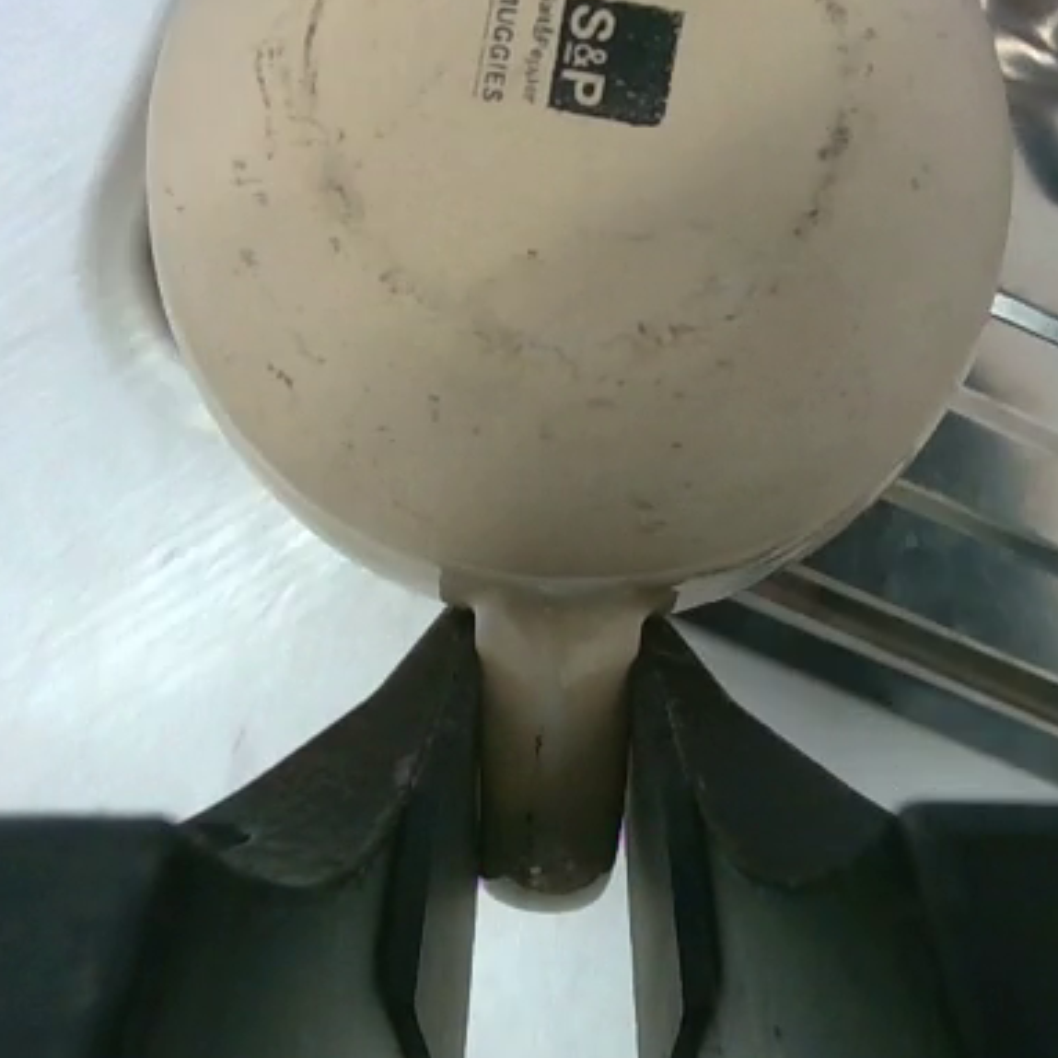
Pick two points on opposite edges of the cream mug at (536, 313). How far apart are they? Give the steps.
True span ≈ 8.1 cm
Edge pixels: (261, 476), (989, 47)
Apparent span = √((989 − 261)² + (476 − 47)²) = 845 px
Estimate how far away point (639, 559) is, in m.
0.103
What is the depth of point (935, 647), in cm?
23.0
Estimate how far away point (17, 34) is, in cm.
22.1
